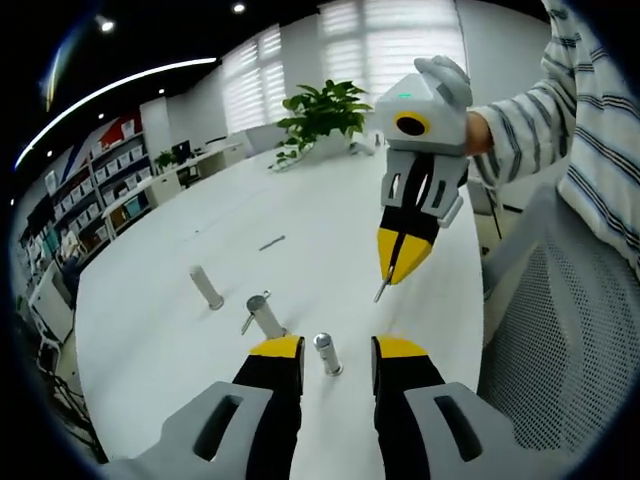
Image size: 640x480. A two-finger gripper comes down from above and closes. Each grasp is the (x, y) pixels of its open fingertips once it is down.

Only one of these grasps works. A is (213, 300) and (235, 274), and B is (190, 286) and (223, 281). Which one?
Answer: B

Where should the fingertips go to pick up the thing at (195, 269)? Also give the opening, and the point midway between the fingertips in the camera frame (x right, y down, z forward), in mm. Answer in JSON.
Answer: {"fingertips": [[194, 288], [217, 284]], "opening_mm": 39, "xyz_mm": [-171, 56, 238]}

